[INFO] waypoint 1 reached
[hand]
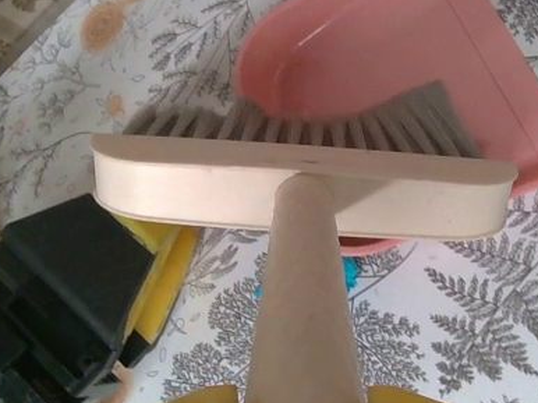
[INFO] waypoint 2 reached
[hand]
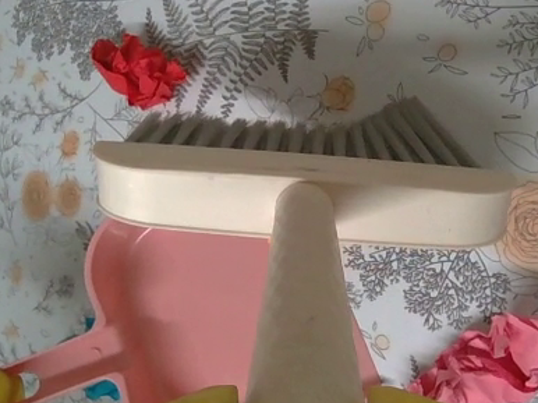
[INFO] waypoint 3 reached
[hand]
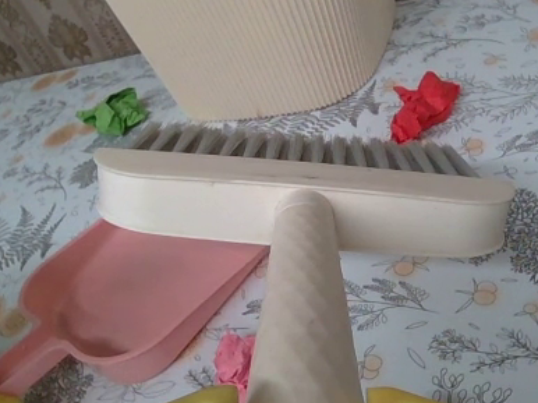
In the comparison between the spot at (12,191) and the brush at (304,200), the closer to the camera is the brush at (304,200).
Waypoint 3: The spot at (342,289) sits 128mm from the camera.
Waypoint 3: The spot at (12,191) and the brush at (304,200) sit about 453mm from each other.
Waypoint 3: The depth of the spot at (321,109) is 449mm.
